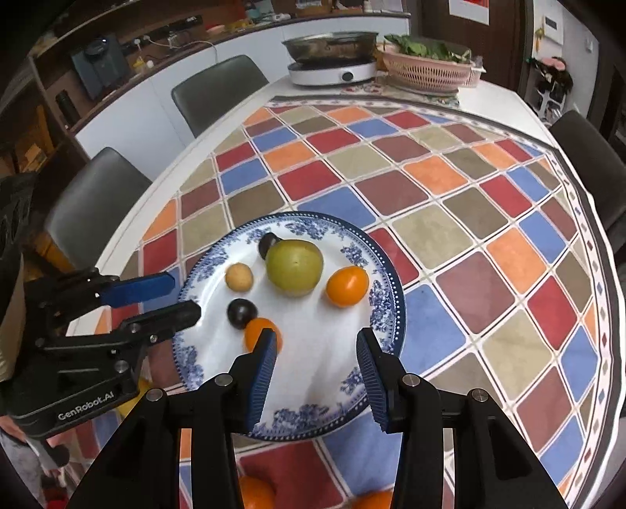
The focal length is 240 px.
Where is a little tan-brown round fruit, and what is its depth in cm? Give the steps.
Pixel: (240, 280)
Edges: (239, 262), (239, 292)
Size in pixels = 292 - 262 = 30 px
Actual size ≈ 2.7 cm
Distance = focal length · actual size / size in pixels = 240 · 2.7 / 30 = 21.6 cm
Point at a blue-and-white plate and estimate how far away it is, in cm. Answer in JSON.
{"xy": [316, 393], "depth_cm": 16.7}
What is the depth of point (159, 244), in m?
0.291
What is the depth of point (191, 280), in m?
0.232
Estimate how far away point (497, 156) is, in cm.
28.0
